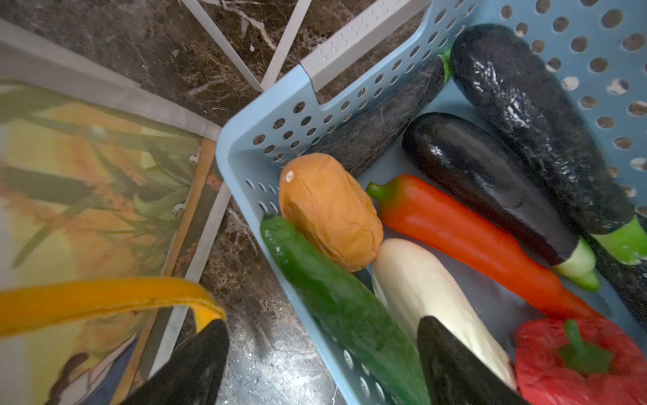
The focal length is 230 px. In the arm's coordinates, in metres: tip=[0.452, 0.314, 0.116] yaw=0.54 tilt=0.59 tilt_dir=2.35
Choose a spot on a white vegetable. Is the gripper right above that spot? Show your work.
White vegetable: pixel (420, 280)
Going straight down, the gripper lands at: (323, 322)
Gap right in the image ≈ 0.052 m
Gap up in the image ≈ 0.009 m
Image right, in the arm's axes = (cos(yaw), sin(yaw)) = (cos(0.54), sin(0.54)) = (0.858, 0.514)
Image up, in the arm's axes = (-sin(yaw), cos(yaw)) = (-0.514, 0.858)
Move = gap right × image right + gap up × image up = 0.052 × (0.858, 0.514) + 0.009 × (-0.514, 0.858) = (0.040, 0.034) m
Target = tip + move = (0.452, 0.314) + (0.040, 0.034) = (0.492, 0.348) m
Length of the move = √(0.040² + 0.034²) = 0.052 m
Lined up (within 0.02 m)? 0.052 ≥ 0.02, so no
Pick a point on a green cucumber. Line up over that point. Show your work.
Green cucumber: pixel (333, 298)
Going straight down, the gripper lands at: (323, 322)
Gap right in the image ≈ 0.005 m
Gap up in the image ≈ 0.010 m
Image right, in the arm's axes = (cos(yaw), sin(yaw)) = (cos(0.54), sin(0.54)) = (0.858, 0.514)
Image up, in the arm's axes = (-sin(yaw), cos(yaw)) = (-0.514, 0.858)
Move = gap right × image right + gap up × image up = 0.005 × (0.858, 0.514) + 0.010 × (-0.514, 0.858) = (-0.001, 0.011) m
Target = tip + move = (0.452, 0.314) + (-0.001, 0.011) = (0.451, 0.325) m
Length of the move = √((-0.001)² + 0.011²) = 0.011 m
Lined up before the move (within 0.02 m)? 0.011 < 0.02, so yes
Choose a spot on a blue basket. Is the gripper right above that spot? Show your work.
Blue basket: pixel (252, 140)
Going straight down, the gripper lands at: (323, 322)
Gap right in the image ≈ -0.044 m
Gap up in the image ≈ 0.087 m
Image right, in the arm's axes = (cos(yaw), sin(yaw)) = (cos(0.54), sin(0.54)) = (0.858, 0.514)
Image up, in the arm's axes = (-sin(yaw), cos(yaw)) = (-0.514, 0.858)
Move = gap right × image right + gap up × image up = -0.044 × (0.858, 0.514) + 0.087 × (-0.514, 0.858) = (-0.082, 0.052) m
Target = tip + move = (0.452, 0.314) + (-0.082, 0.052) = (0.370, 0.366) m
Length of the move = √((-0.082)² + 0.052²) = 0.097 m
Lined up (within 0.02 m)? 0.097 ≥ 0.02, so no
